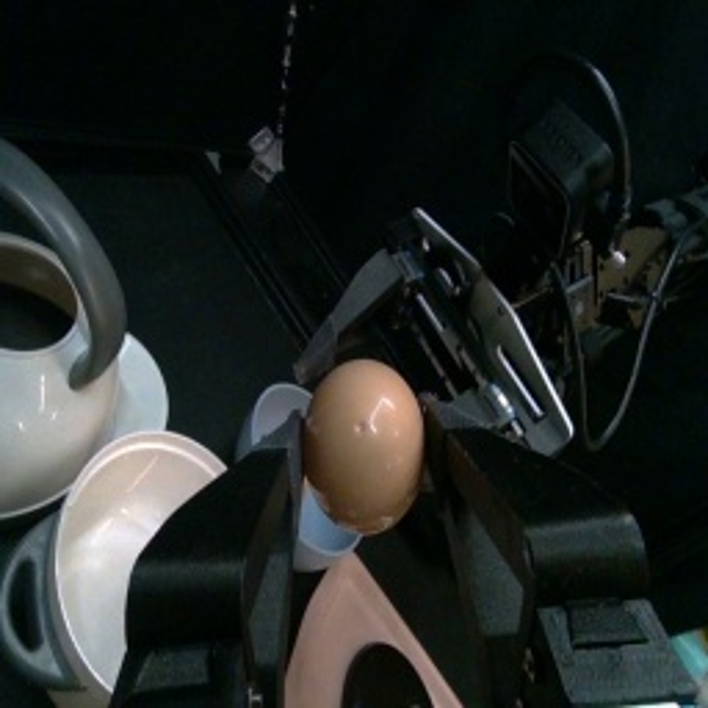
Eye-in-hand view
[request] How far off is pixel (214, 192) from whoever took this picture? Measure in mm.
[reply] 557 mm
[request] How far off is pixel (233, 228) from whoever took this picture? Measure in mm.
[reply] 555 mm
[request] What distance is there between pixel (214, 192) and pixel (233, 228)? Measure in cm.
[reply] 4.4 cm
